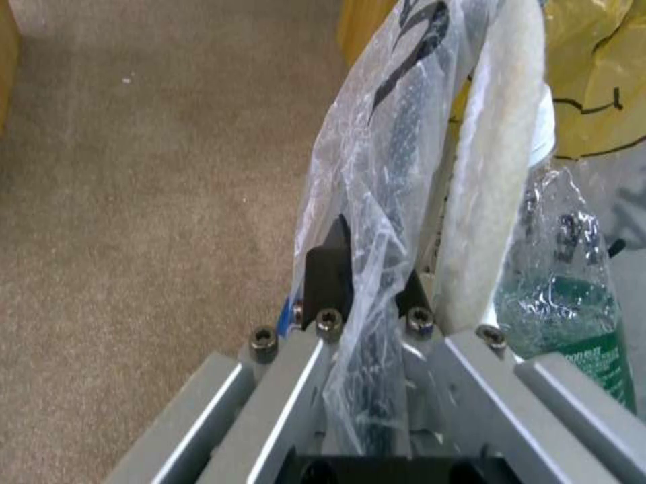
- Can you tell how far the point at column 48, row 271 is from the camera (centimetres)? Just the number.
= 40.6
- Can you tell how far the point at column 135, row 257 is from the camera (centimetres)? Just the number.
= 44.0
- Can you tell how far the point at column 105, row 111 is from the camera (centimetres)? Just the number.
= 54.5
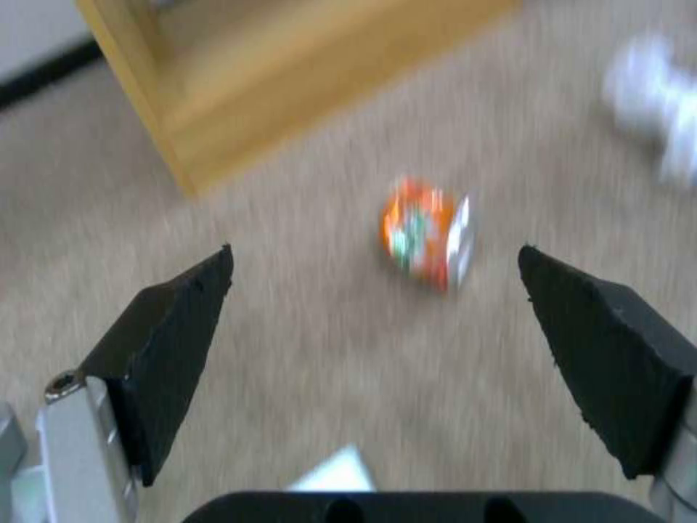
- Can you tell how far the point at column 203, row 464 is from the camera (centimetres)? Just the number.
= 31.2
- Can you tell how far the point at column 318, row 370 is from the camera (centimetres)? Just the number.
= 32.4
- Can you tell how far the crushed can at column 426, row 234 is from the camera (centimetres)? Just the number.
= 34.1
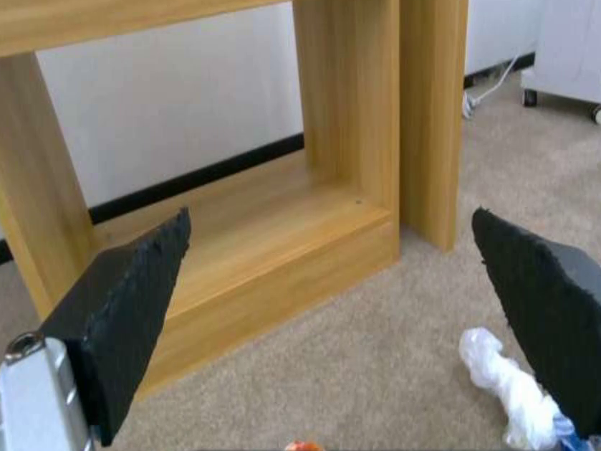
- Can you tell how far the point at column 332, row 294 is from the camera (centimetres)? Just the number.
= 64.4
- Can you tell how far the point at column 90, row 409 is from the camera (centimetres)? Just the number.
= 7.0
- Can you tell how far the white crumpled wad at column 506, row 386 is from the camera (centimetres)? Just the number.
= 41.2
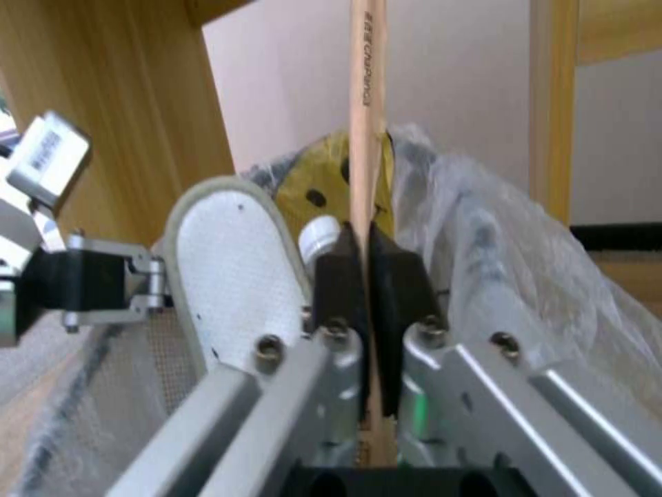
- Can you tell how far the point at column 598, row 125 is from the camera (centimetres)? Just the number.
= 69.9
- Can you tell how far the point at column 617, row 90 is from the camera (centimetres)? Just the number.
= 66.8
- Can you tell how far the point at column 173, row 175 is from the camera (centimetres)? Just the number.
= 65.7
